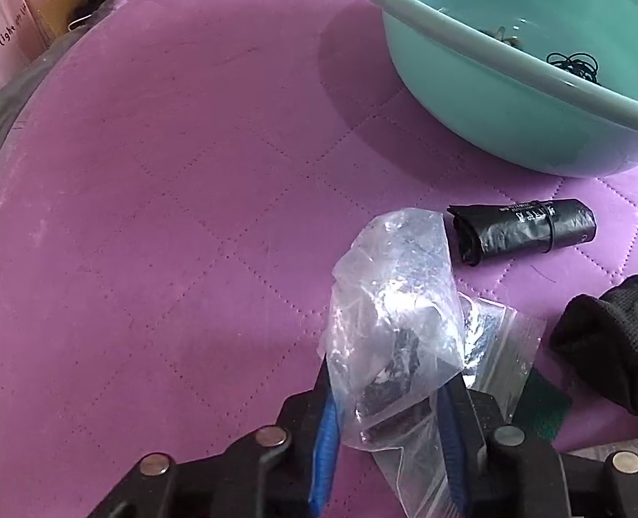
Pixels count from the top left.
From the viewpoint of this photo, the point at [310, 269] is 19 cm away.
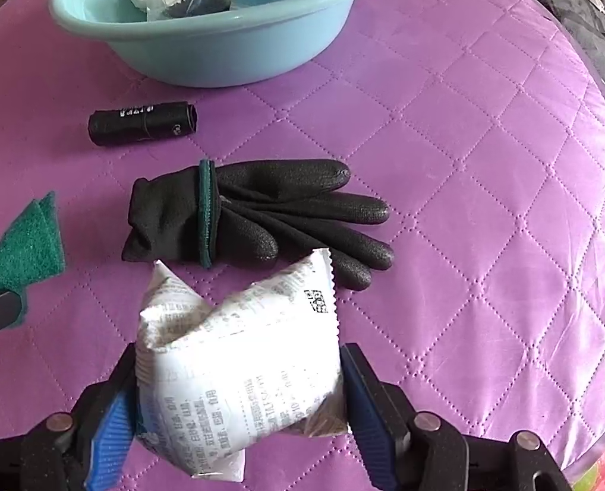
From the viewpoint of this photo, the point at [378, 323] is 20 cm away.
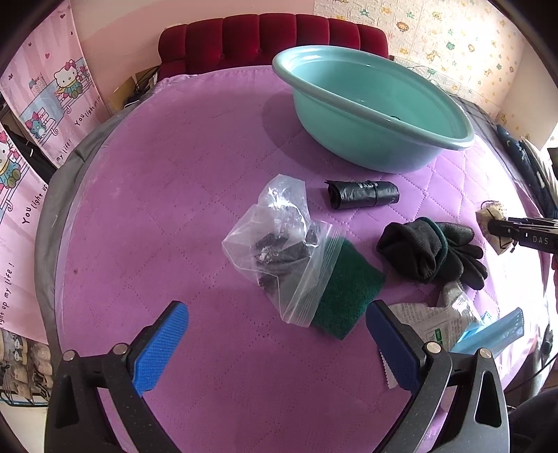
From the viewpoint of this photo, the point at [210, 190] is 21 cm away.
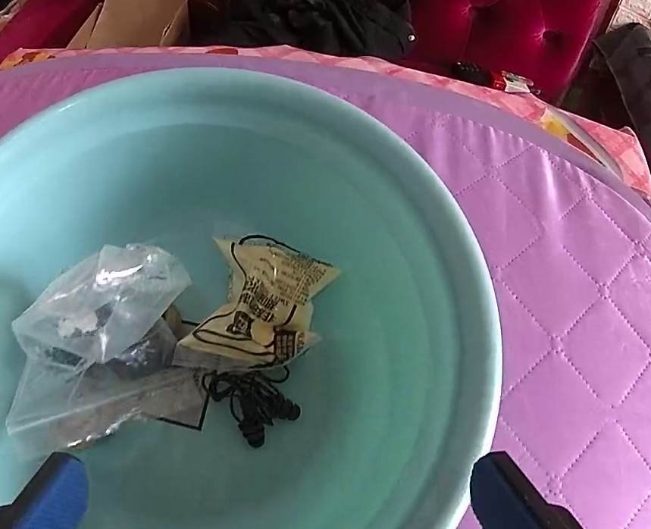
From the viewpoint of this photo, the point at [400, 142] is 20 cm away.
